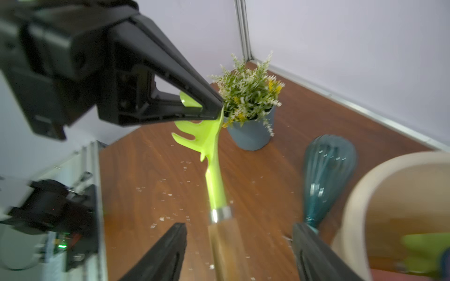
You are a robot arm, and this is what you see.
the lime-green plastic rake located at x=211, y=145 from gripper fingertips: 75 mm
